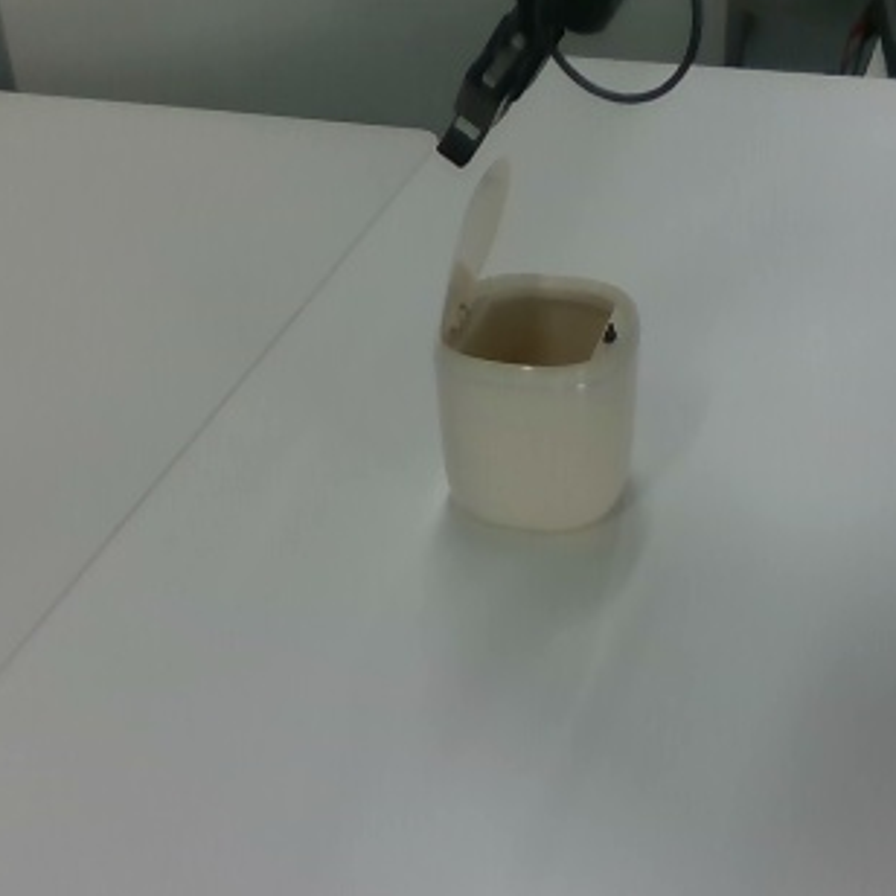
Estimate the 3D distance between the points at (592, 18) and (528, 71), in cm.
5.7
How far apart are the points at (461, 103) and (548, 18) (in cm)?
8.0
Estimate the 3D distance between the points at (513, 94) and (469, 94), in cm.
3.7
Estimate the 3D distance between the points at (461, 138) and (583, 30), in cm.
11.7
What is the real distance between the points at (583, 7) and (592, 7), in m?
0.005
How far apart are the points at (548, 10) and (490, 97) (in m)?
0.060
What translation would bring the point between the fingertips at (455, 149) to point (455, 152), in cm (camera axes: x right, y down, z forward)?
0.0, 0.5, -1.4
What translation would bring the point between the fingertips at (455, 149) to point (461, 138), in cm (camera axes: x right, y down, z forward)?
0.3, -0.2, -2.3
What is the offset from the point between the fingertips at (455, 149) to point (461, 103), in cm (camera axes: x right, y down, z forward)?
0.2, -1.5, -6.2
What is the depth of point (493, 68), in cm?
103.7
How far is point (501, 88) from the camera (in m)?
1.035
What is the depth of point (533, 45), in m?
1.037
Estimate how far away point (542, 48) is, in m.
1.057
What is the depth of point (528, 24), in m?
1.031
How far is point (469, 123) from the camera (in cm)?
111.4
